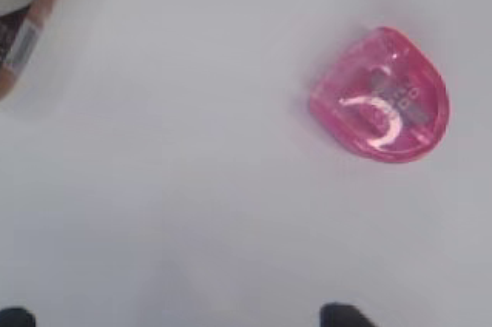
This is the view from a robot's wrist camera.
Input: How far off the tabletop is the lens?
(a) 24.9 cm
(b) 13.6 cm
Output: a
